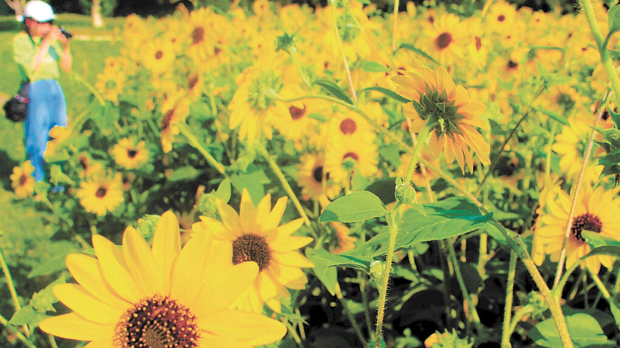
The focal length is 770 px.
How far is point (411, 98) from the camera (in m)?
0.463
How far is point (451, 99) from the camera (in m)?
0.446
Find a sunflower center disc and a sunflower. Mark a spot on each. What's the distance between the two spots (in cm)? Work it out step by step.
Sunflower center disc: at (157, 333), depth ≈ 37.3 cm
Sunflower: at (163, 331), depth ≈ 37.2 cm
Difference across the image ≈ 0.3 cm
Depth difference = 37.3 - 37.2 = 0.1 cm
Total distance = sqrt(difference across the image^2 + depth difference^2) = sqrt(0.3^2 + 0.1^2) = 0.3 cm
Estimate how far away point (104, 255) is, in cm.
37.3
